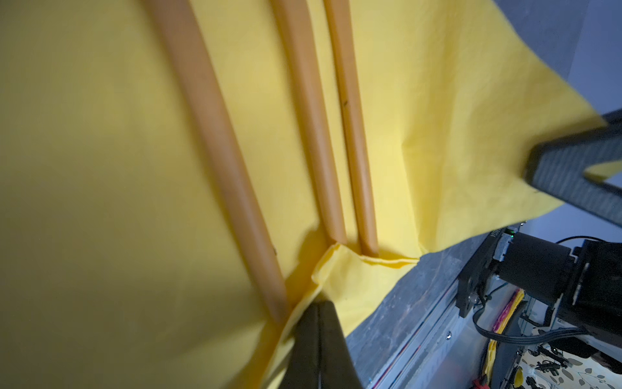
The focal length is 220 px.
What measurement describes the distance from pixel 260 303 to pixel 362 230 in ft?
0.162

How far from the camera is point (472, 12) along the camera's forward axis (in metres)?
0.077

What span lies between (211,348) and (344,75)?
92 mm

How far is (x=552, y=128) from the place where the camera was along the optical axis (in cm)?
8.2

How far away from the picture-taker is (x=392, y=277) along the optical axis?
107 millimetres

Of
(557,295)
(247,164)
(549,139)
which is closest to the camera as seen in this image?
(247,164)

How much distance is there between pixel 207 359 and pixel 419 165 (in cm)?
11.0

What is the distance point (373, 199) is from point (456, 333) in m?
0.293

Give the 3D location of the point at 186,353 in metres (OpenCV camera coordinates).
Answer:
(-0.038, 0.044, 0.064)

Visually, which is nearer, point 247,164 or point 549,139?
point 247,164

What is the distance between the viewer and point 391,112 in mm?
90

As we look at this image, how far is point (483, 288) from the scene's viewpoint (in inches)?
10.48

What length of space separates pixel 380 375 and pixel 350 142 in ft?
0.573

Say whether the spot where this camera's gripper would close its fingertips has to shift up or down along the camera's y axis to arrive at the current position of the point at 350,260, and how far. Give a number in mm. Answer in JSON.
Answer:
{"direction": "up", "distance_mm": 24}

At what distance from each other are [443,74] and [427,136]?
0.023 metres

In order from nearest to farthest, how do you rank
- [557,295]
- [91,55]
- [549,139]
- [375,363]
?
[91,55], [549,139], [375,363], [557,295]

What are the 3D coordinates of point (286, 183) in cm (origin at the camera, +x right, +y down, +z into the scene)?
(-0.9, -0.2, 7.1)

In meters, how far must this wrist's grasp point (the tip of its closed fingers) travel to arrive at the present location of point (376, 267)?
0.034

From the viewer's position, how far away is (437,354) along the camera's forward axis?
0.816 feet

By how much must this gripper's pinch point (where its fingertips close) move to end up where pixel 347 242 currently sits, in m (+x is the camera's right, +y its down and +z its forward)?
(0.015, -0.030, 0.001)

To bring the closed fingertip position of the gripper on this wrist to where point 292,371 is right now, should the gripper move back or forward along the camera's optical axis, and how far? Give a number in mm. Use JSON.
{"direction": "back", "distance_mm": 34}

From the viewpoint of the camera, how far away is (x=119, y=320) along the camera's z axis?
52mm

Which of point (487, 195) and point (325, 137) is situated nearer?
point (325, 137)

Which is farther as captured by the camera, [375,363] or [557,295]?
[557,295]

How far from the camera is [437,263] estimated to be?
0.600 ft

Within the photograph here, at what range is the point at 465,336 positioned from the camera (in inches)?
12.48

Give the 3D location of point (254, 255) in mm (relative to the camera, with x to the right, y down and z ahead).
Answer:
(-19, 18, 67)
